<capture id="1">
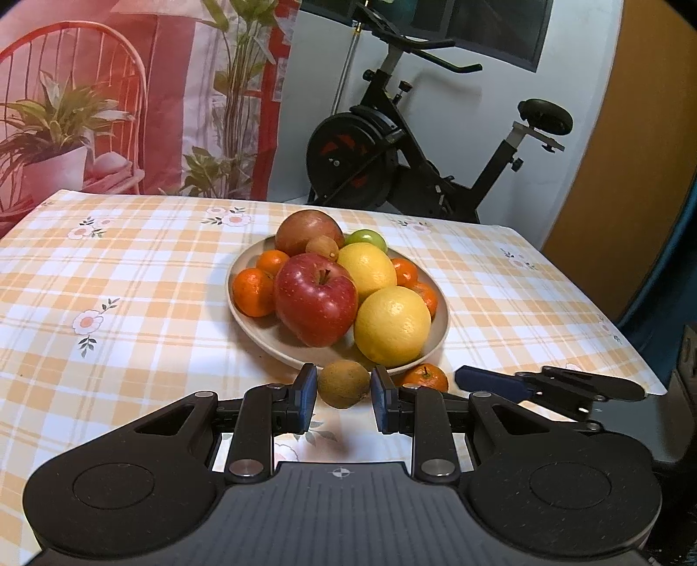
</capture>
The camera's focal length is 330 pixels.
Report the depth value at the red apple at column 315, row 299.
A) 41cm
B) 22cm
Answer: B
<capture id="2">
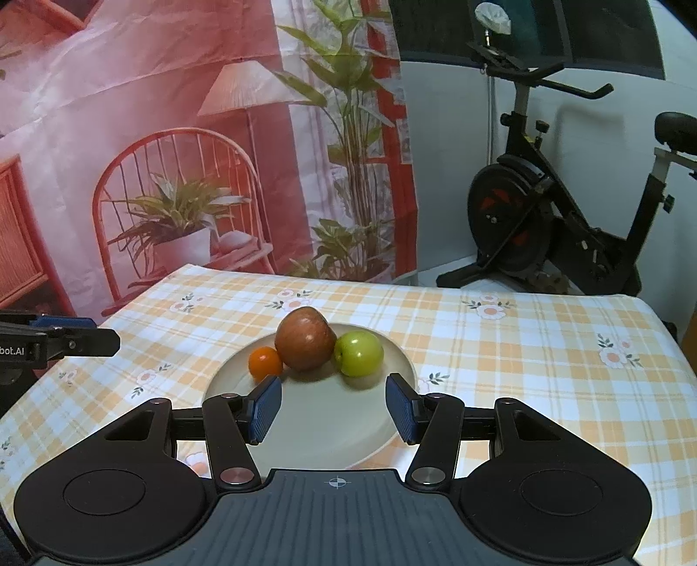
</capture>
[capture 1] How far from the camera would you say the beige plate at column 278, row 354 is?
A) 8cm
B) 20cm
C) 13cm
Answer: B
